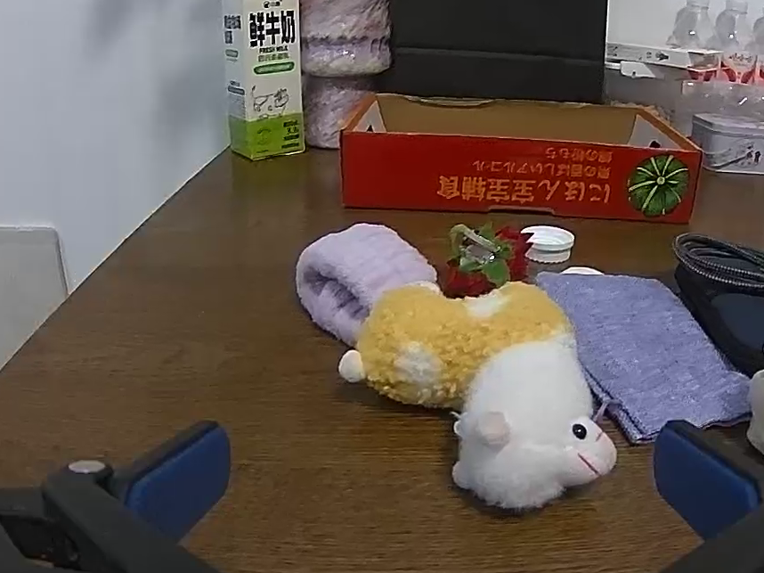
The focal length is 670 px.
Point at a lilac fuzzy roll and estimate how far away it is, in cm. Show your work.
Location: (345, 269)
Endpoints: (308, 312), (403, 239)
Size in the image = sqrt((403 - 308)^2 + (312 - 239)^2) = 120 px
Actual size ≈ 7.1 cm
Distance from the camera = focal length * actual size / size in the image = 670 * 7.1 / 120 = 39.6 cm
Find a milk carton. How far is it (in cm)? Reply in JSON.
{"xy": [260, 4], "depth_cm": 69.0}
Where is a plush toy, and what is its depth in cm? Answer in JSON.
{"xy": [492, 358], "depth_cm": 28.2}
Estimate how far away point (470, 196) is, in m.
0.587
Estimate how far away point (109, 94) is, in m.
0.879
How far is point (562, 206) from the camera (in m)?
0.588
